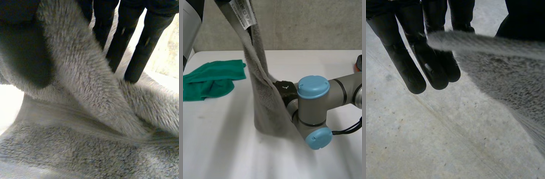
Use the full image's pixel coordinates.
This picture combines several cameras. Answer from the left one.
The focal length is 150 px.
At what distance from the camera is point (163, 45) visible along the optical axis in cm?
55.5

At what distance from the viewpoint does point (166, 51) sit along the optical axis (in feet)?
1.816

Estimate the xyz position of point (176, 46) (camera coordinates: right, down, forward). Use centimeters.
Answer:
(30.8, -15.3, 53.3)

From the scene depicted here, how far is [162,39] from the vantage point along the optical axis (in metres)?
0.551

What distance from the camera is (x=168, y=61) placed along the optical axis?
557mm

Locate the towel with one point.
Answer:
(84, 85)

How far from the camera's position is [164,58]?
56.2cm

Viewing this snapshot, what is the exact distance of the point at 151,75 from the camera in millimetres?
513

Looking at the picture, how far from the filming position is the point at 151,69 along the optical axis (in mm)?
596

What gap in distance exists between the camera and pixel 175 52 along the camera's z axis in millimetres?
538
